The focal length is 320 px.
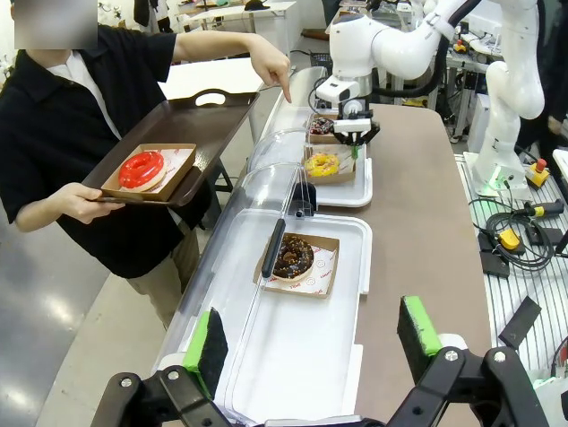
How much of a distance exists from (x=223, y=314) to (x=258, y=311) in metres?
0.064

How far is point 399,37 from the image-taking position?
55.3 cm

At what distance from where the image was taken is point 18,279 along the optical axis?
5.812 feet

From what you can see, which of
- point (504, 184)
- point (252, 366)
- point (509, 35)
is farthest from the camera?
point (504, 184)

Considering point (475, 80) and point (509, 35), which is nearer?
point (509, 35)

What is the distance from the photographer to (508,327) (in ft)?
1.960

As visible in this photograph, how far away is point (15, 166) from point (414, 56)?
78.0 cm

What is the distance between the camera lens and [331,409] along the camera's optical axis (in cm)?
42.6

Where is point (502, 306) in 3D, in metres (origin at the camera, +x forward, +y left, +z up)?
(0.655, -0.539, -0.227)

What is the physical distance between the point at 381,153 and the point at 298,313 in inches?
20.50

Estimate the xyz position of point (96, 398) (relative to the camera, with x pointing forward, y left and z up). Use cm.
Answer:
(121.5, 91.3, -89.7)

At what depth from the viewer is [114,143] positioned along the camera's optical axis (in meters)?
0.603

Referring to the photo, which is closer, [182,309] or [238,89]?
[182,309]

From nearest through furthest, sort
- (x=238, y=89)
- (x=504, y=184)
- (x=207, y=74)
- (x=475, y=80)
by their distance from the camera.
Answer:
(x=504, y=184) < (x=238, y=89) < (x=207, y=74) < (x=475, y=80)

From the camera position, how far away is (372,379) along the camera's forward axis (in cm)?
46.1

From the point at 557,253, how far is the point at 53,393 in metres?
2.185

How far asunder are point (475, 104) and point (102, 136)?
252.9 centimetres

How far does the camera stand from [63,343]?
1433 millimetres

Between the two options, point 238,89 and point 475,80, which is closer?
point 238,89

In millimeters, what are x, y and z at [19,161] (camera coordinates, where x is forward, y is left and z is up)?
(453, 487, 97)

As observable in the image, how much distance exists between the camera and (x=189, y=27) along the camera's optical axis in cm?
336.1

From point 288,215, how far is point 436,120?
25.70 inches

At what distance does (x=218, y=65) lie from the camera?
1.526 metres
